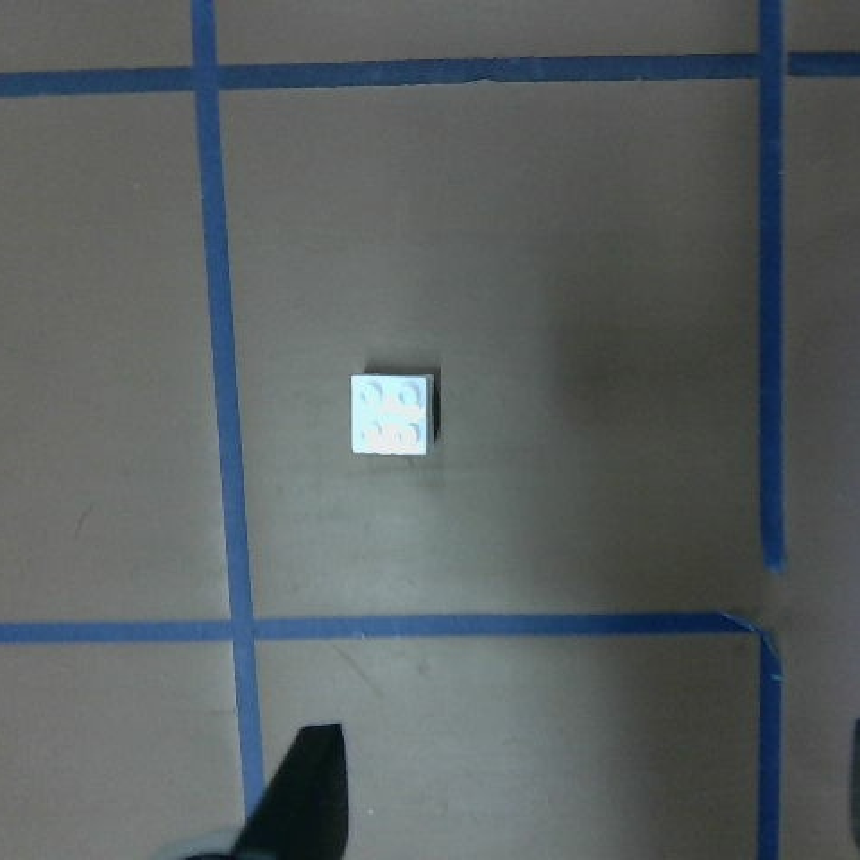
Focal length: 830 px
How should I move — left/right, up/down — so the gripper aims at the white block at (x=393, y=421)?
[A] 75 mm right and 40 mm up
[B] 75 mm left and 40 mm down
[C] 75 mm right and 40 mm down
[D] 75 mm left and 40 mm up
D
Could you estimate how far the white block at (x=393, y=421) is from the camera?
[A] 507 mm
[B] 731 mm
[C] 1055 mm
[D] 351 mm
D
